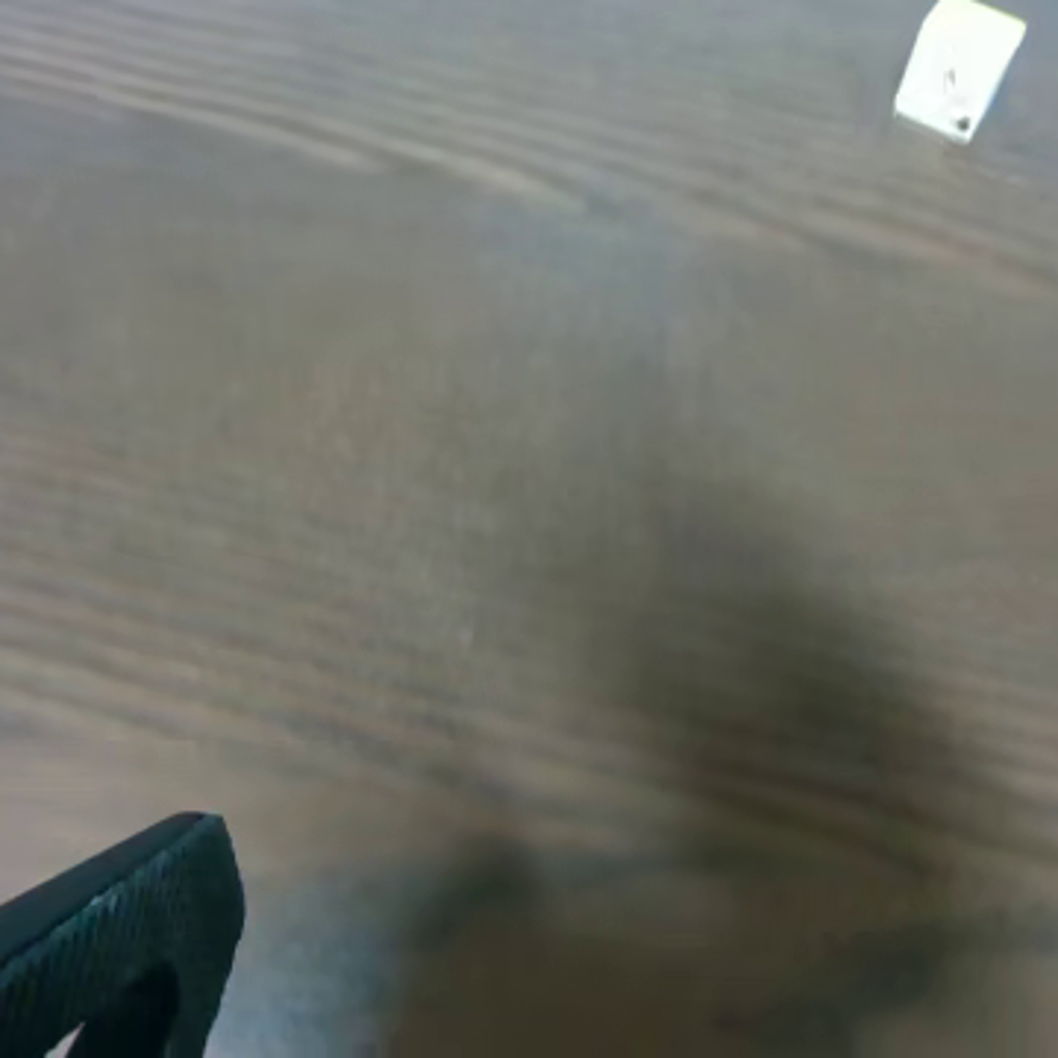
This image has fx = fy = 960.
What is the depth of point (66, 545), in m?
0.204
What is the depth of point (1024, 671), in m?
0.221
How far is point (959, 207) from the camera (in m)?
0.310
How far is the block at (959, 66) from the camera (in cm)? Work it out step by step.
Actual size ≈ 3.0 cm
Edge pixels: (915, 46), (998, 85)
Size in pixels = √((998 − 915)² + (85 − 46)²) = 92 px
Depth = focal length × actual size / size in pixels = 960 × 3.0 / 92 = 31.3 cm
